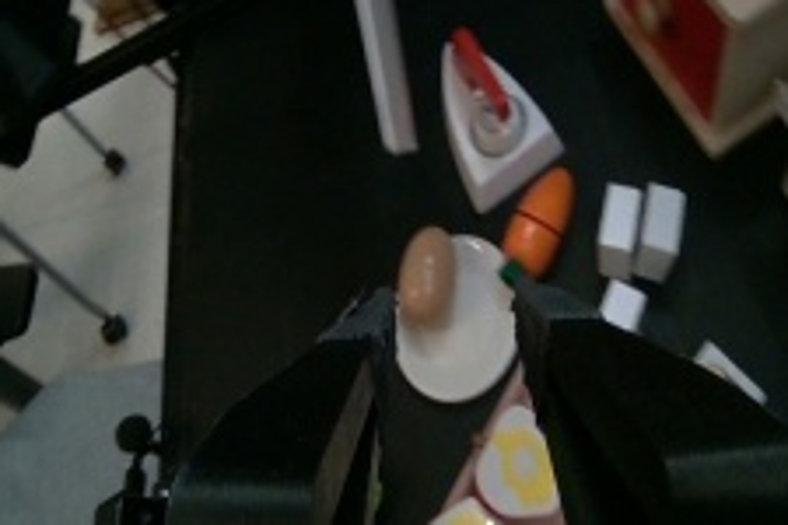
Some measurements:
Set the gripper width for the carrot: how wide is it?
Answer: 3.3 centimeters
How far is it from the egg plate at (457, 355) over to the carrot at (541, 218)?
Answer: 9.7 centimeters
